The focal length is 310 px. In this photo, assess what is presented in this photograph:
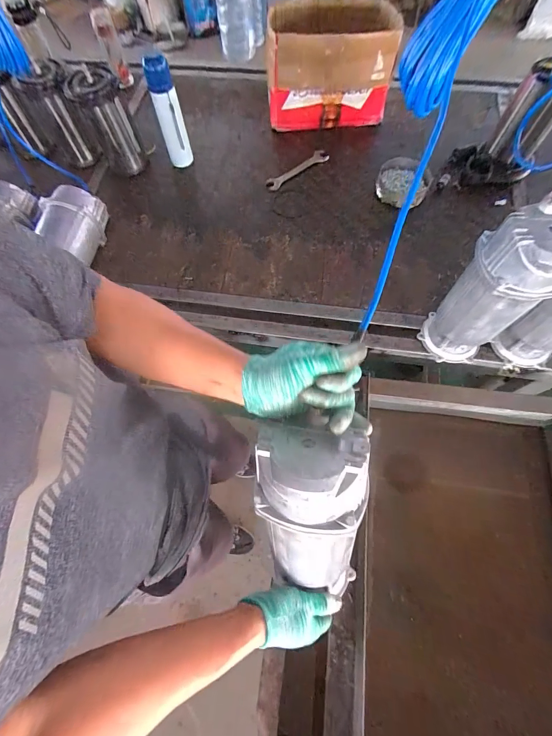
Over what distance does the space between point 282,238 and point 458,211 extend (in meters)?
0.485

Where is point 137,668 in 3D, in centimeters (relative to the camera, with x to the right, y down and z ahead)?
(-15.1, 32.8, 30.1)

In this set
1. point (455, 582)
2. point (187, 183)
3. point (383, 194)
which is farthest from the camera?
point (187, 183)

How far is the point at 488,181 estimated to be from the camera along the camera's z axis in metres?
0.920

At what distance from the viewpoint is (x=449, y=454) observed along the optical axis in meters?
0.776

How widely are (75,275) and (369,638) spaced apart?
89.2 centimetres

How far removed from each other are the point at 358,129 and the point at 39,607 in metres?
1.356

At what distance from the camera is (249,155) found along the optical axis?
117.1 cm

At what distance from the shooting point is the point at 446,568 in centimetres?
69.9

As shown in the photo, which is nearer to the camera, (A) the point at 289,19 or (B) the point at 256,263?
(B) the point at 256,263

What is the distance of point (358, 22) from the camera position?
1.088m

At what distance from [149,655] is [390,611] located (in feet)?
1.976

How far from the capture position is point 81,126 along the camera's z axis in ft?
3.176

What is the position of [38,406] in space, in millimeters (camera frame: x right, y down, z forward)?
(-168, 29, 211)

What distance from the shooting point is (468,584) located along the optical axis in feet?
2.188

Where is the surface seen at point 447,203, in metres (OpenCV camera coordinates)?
(0.481, -0.451, 0.931)

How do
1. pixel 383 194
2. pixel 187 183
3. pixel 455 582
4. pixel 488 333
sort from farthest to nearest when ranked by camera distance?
1. pixel 187 183
2. pixel 383 194
3. pixel 455 582
4. pixel 488 333

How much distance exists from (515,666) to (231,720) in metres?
1.107

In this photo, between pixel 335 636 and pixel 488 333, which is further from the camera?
pixel 488 333

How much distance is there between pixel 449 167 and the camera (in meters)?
0.968

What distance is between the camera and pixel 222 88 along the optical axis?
1.196 m

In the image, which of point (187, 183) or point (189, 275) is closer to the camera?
point (189, 275)

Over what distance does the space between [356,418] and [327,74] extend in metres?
1.074
